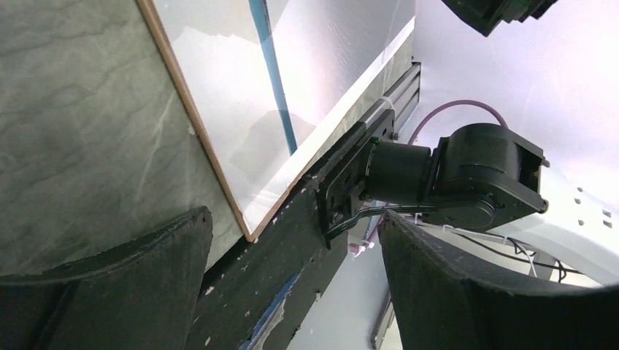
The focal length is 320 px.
**Question:** Tell me how far into the scene the surface at (229, 251) sits, measured from the camera.
**Answer:** 17.5 centimeters.

**Question:** Depth estimate for the surface at (594, 144), please.
**Answer:** 46.9 centimeters.

**Question:** Depth estimate for the surface at (372, 287), please.
**Answer:** 49.9 centimeters.

**Question:** Need the camera-distance difference: the surface at (301, 177) minus the surface at (83, 173).
**Answer:** 14.4 centimeters.

**Question:** What's the distance to the surface at (524, 154) from the camera position?
**Answer:** 27.0 centimeters.

**Question:** Tell me the distance between the camera and the surface at (31, 214).
**Answer:** 9.0 centimeters.

